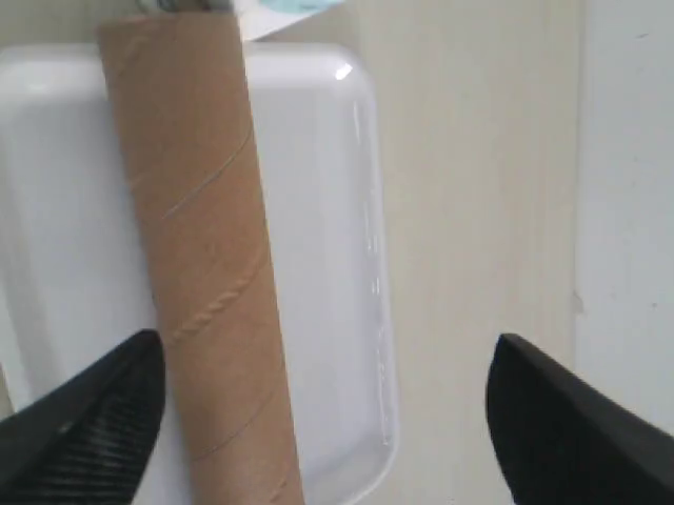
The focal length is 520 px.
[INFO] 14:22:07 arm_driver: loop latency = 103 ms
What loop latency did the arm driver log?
The arm driver logged a loop latency of 103 ms.
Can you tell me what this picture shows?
A brown cardboard tube lies across a white tray on a pale surface, with two dark gripper fingers at the lower edges of the view.
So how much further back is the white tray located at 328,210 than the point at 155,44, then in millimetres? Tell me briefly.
By about 114 mm.
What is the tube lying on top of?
A white tray
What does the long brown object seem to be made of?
Cardboard
